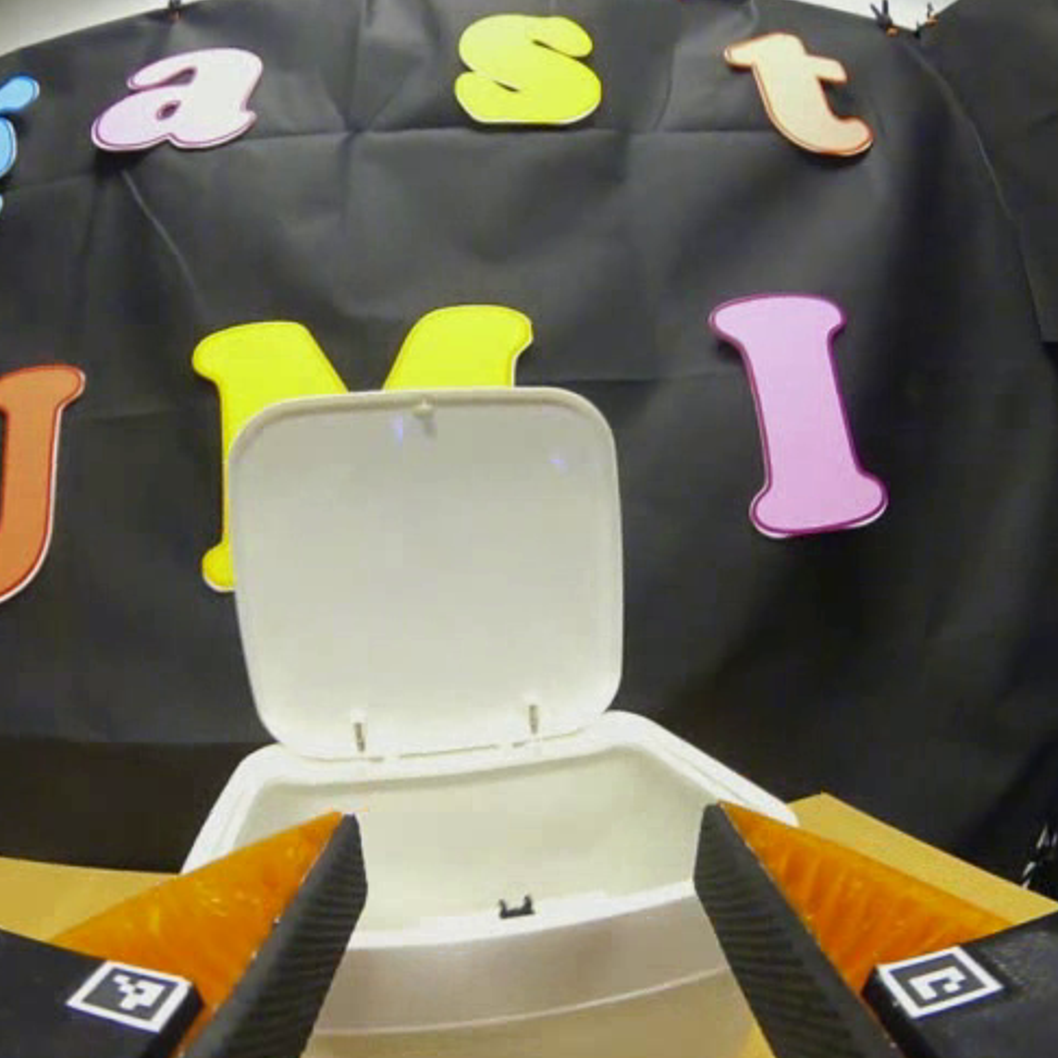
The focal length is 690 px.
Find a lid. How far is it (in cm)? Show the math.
Position in the image: (421, 497)
Opposite edges: (236, 580), (621, 562)
Apparent size = √((621 - 236)² + (580 - 562)²) = 385 px
Real size ≈ 18.1 cm
Depth = focal length · real size / apparent size = 690 · 18.1 / 385 = 32.4 cm
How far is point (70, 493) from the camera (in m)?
0.56
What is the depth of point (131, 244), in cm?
60.6
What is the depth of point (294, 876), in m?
0.11
